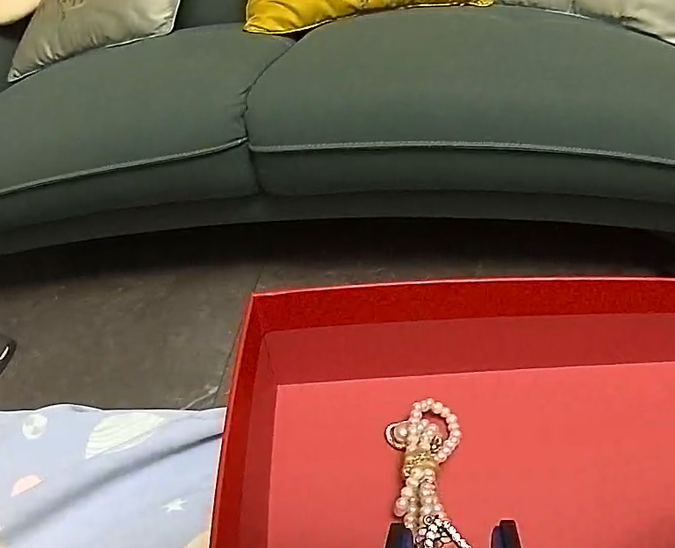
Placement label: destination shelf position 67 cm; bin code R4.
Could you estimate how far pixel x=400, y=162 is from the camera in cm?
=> 65.0 centimeters
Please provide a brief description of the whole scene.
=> A red, open-topped box containing beaded jewellery stands in the foreground, with the dark tips of a gripper at the lower edge of the view. Beside it lies a light blue patterned fabric, and behind it are a dark floor and a dark green sofa with cushions.
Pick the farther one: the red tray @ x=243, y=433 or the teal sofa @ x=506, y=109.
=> the teal sofa
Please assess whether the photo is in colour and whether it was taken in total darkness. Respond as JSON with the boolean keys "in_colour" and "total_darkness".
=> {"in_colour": true, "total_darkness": false}
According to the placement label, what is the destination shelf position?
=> 67 cm
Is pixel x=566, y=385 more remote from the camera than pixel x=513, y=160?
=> nope
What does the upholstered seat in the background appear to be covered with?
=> It appears to be covered with fabric.
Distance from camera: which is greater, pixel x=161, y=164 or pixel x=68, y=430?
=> pixel x=161, y=164
